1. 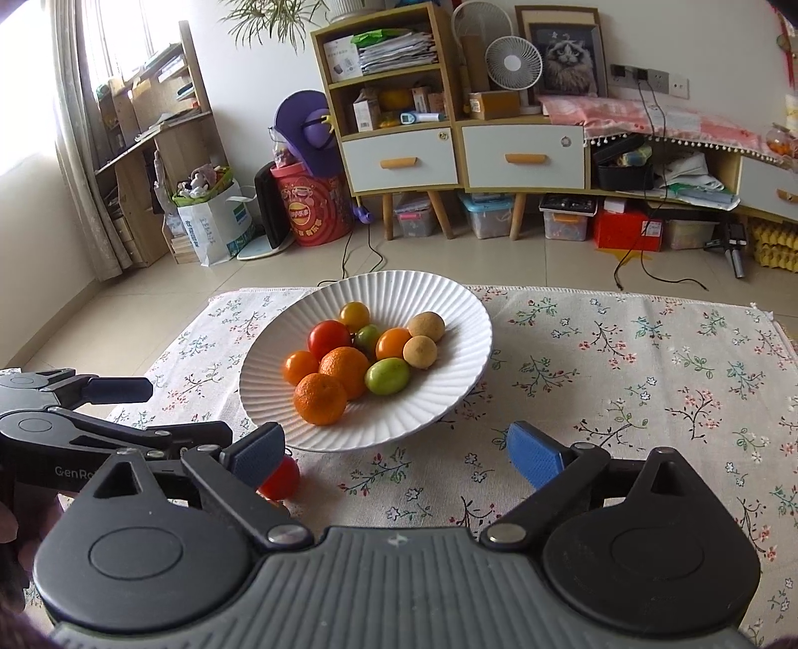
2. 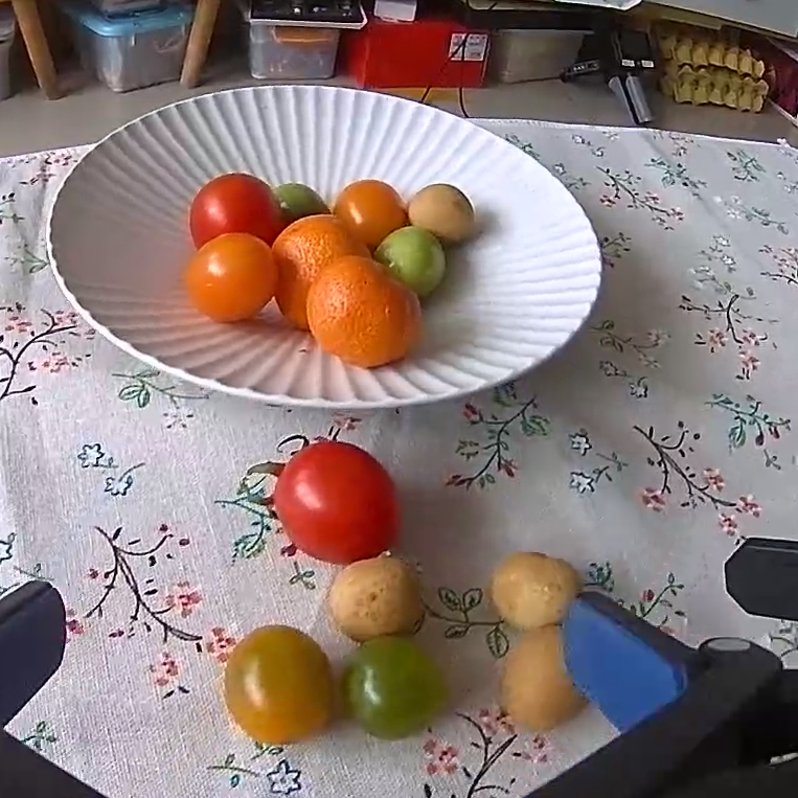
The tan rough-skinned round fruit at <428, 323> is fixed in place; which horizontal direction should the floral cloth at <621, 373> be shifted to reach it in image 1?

left

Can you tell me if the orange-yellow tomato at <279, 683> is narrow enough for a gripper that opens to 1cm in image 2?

no

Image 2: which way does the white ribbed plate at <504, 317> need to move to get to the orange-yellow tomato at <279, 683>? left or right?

left

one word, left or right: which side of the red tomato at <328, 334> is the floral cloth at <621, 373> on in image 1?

right

